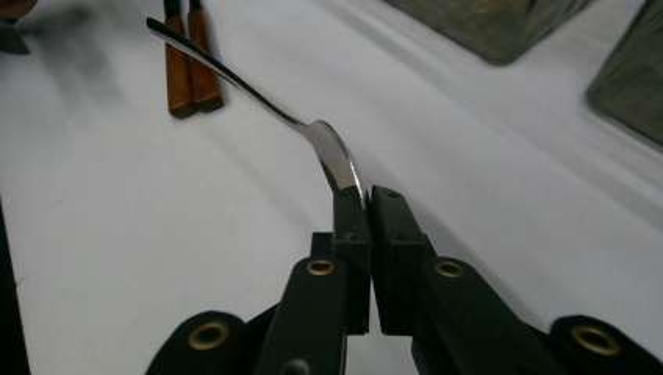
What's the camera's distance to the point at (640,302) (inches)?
4.6 in
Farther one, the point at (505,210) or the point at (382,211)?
the point at (505,210)
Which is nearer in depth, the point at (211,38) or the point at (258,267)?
the point at (258,267)
